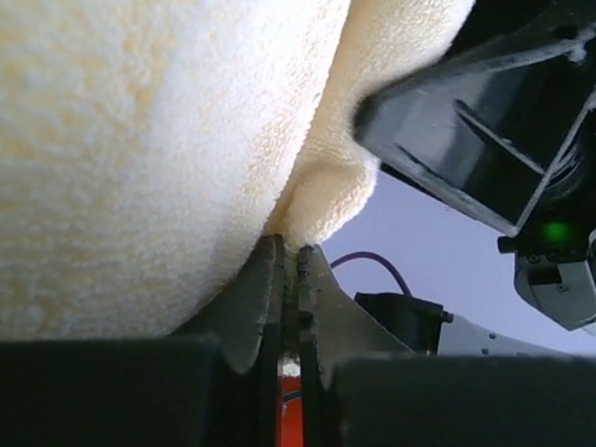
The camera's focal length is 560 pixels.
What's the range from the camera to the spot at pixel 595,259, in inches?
The spot at pixel 595,259 lies at roughly 11.2 inches from the camera.

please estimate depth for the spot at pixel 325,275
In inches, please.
Relative to the camera, the spot at pixel 325,275 sits at a depth of 4.6 inches.

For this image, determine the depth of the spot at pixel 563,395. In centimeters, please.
Along the camera's viewing axis, the spot at pixel 563,395 is 3.3 centimeters out.

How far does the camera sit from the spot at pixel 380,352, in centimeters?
Along the camera's viewing axis, the spot at pixel 380,352 is 8.0 centimeters out.

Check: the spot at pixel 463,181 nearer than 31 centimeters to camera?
Yes

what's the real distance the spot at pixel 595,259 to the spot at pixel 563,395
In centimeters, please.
distance from the spot at pixel 595,259 to the spot at pixel 563,395 is roughly 28.7 centimeters

